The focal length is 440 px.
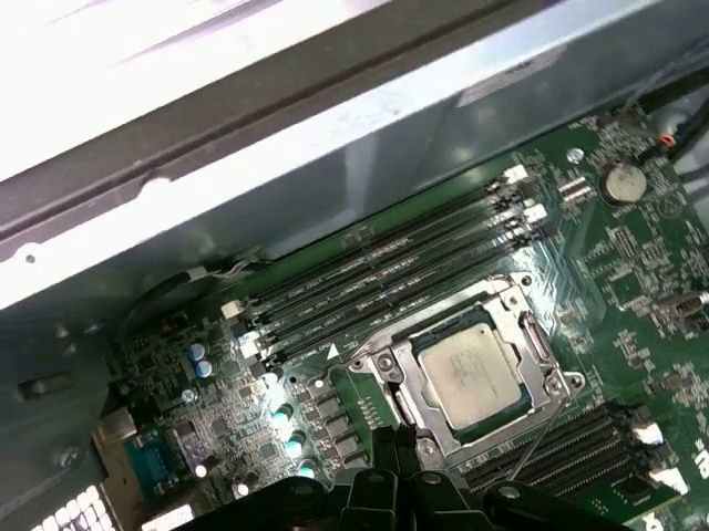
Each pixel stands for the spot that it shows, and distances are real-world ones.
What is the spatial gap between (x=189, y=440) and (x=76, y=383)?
0.079 m

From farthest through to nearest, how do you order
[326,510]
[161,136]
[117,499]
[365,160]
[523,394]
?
[523,394] > [117,499] > [365,160] > [326,510] > [161,136]

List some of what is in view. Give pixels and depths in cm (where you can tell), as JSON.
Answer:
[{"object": "green board", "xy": [620, 254], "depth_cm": 22.1}, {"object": "thin wire lever", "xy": [540, 438]}, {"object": "cpu cover", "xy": [524, 335], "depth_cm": 21.2}]

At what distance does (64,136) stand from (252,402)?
170mm

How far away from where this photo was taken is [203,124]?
70 mm

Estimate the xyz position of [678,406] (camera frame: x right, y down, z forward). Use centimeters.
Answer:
(16.4, 6.7, 21.7)

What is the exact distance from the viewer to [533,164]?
8.79 inches

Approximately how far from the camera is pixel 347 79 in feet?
0.237

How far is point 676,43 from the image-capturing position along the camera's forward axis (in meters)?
0.174

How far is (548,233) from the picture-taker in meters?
0.205

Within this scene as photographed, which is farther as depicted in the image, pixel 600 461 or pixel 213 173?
pixel 600 461

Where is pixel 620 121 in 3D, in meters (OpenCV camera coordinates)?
(0.138, -0.079, 0.223)

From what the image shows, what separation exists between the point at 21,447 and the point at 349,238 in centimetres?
15.0

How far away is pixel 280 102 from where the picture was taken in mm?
71

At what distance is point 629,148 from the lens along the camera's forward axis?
0.734ft

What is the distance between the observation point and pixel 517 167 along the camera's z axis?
20.4 cm

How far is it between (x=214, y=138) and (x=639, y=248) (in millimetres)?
226

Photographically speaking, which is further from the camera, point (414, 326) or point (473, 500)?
point (414, 326)
